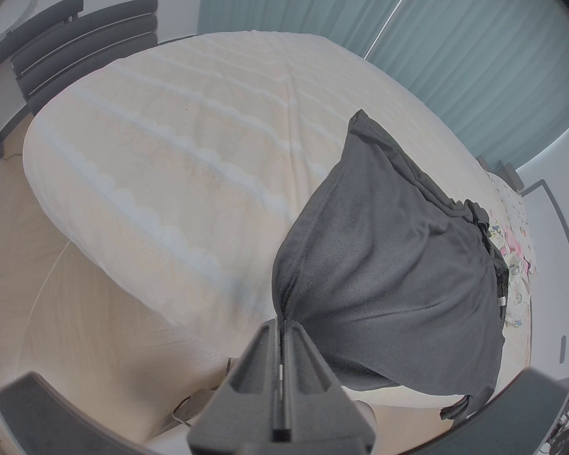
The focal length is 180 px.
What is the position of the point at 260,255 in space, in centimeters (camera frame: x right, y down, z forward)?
(-1.8, 2.1, 13.0)

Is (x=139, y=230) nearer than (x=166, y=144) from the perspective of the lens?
Yes

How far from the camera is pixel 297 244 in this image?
0.435 feet

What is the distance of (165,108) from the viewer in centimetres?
15.9

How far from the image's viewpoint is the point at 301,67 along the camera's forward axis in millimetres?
328

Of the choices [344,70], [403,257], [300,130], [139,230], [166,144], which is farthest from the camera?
[344,70]

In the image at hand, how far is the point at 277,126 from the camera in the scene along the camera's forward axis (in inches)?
7.74

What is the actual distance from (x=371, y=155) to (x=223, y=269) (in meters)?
0.235

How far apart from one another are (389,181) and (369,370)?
0.213m

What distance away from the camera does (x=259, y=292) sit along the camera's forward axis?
0.120 meters

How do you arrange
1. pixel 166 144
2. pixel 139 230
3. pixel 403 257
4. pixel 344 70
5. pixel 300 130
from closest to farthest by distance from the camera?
1. pixel 139 230
2. pixel 166 144
3. pixel 403 257
4. pixel 300 130
5. pixel 344 70

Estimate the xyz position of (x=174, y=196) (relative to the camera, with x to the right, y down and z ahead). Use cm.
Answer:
(-8.5, -2.4, 12.4)

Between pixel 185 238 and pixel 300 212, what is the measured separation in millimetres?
94

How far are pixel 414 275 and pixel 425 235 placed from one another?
57 mm

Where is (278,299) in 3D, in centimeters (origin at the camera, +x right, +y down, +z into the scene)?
(-0.4, 4.8, 11.6)

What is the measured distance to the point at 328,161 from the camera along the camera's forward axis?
0.200m

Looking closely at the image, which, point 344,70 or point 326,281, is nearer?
point 326,281

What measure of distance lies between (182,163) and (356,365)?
223mm

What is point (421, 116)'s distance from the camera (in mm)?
537

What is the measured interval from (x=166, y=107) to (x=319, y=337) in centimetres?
27.5

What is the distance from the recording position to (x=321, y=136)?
0.218 m

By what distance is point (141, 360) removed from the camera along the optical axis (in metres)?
0.339

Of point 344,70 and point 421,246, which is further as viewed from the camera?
point 344,70
